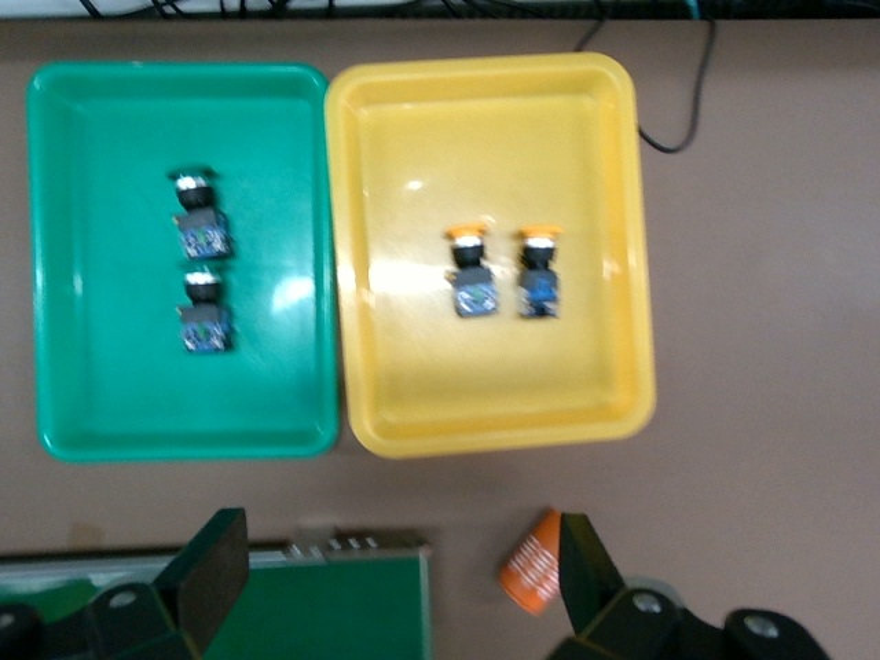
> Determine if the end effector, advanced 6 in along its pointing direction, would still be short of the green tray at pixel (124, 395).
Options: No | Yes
Yes
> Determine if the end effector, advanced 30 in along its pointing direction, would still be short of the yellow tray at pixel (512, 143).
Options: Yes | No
No
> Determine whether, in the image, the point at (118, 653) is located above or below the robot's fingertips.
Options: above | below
below
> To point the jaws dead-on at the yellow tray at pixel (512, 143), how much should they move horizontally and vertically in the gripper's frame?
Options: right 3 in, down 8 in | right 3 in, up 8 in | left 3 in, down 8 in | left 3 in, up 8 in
right 3 in, up 8 in
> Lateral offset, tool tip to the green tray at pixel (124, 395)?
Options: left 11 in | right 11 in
left 11 in
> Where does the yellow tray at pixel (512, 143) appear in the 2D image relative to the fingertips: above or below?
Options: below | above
above
